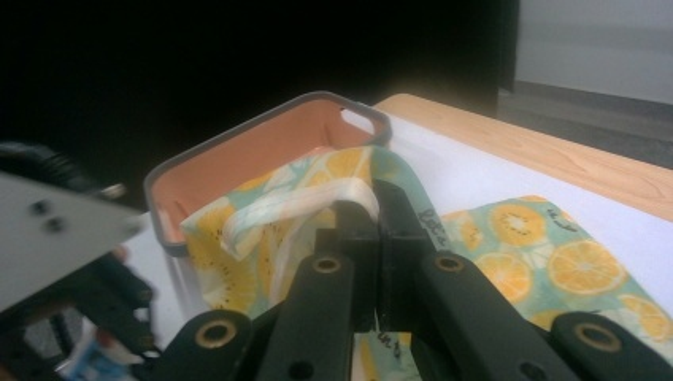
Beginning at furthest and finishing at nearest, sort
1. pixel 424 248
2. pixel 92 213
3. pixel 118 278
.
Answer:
1. pixel 118 278
2. pixel 92 213
3. pixel 424 248

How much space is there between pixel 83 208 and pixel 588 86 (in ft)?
5.697

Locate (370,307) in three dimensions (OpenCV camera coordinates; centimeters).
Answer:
(0.8, 2.8, 8.2)

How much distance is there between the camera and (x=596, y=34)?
1.267m

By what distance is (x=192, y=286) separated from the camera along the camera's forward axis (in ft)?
1.244

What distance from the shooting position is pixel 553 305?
25.2cm

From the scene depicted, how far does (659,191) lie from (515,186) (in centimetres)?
12.8

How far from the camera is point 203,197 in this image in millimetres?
481

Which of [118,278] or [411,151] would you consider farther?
[411,151]

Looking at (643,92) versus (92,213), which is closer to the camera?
(92,213)

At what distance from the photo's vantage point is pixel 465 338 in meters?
0.053

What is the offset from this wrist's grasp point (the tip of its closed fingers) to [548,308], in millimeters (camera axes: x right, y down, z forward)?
(147, 81, 139)

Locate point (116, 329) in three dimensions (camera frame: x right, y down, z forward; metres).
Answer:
(-0.101, 0.064, 0.158)

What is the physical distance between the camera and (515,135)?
46.6 cm

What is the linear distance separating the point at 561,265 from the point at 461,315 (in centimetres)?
26.7

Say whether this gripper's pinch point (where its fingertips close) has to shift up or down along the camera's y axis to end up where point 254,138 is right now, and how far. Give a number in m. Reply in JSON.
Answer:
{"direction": "up", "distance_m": 0.079}

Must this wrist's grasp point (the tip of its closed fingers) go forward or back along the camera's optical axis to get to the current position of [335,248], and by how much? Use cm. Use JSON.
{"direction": "back", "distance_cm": 2.9}

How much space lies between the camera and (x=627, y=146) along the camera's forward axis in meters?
1.220

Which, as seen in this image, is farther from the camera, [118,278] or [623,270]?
[623,270]

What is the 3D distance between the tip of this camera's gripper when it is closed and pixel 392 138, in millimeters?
411

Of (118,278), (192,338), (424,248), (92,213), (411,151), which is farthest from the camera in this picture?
(411,151)

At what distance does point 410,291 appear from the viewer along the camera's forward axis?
77 millimetres

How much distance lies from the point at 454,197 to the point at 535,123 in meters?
1.322

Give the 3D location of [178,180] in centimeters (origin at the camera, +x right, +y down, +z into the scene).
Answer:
(-20.9, -1.3, 45.8)

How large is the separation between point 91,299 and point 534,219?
0.329m

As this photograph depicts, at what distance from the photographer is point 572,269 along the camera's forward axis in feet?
0.868

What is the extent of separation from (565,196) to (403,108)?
1.035 ft
